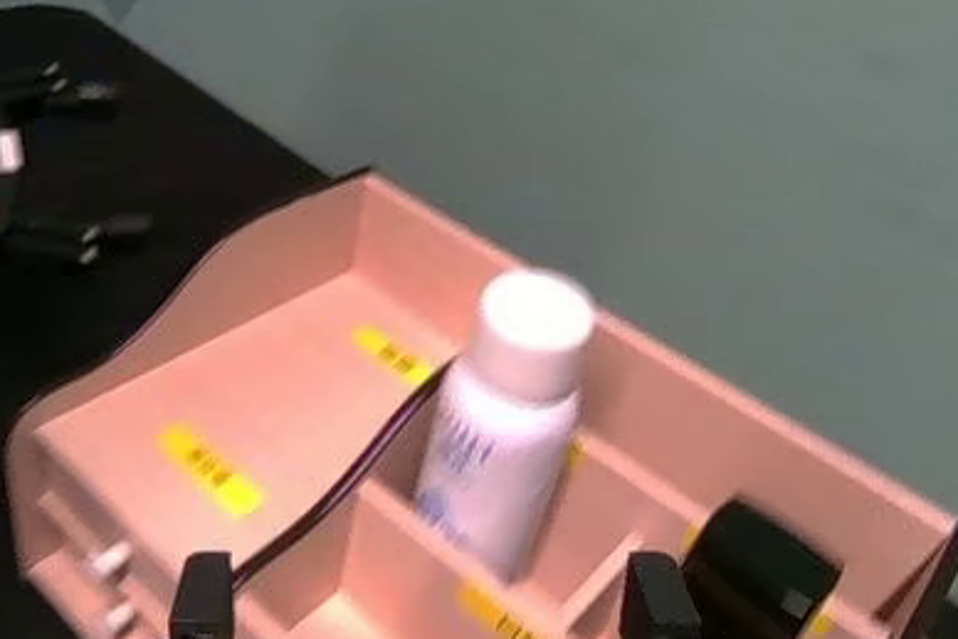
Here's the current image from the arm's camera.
**Tell me the width of the cap seen at (534, 314) in the real world.**
0.031 m.

**Depth estimate for the cap seen at (534, 314), please.**
0.288 m.

